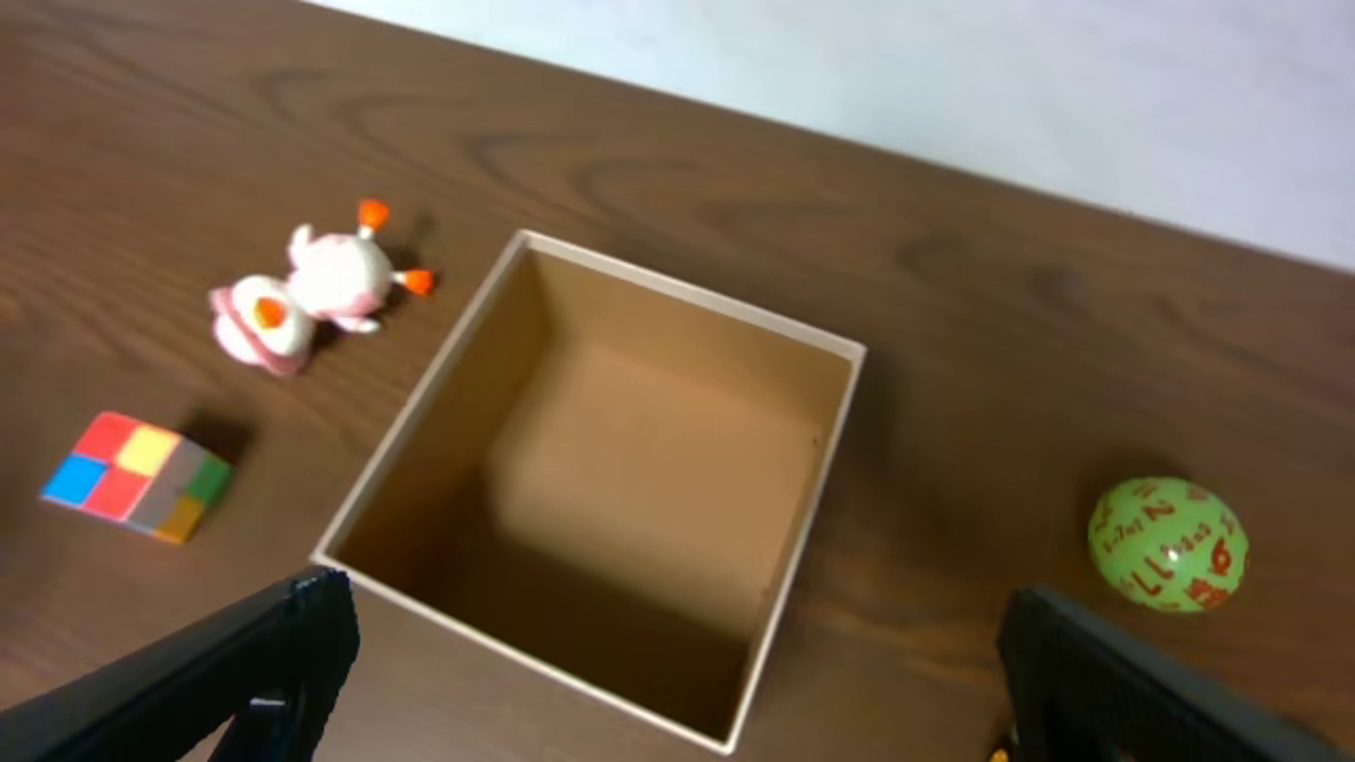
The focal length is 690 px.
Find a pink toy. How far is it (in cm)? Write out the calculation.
Pixel: (335, 286)
Edges: (229, 353), (380, 249)
Size in pixels = sqrt((380 - 229)^2 + (353 - 249)^2) = 183 px
Actual size ≈ 10.6 cm
Depth = focal length * actual size / size in pixels = 690 * 10.6 / 183 = 40.0 cm
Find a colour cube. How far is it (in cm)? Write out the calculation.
Pixel: (138, 477)
Edges: (122, 523), (154, 429)
Size in pixels = sqrt((154 - 122)^2 + (523 - 429)^2) = 99 px
Actual size ≈ 4.9 cm
Depth = focal length * actual size / size in pixels = 690 * 4.9 / 99 = 34.2 cm
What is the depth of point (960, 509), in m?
0.388
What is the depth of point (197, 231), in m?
0.485
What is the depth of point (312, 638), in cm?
8.7
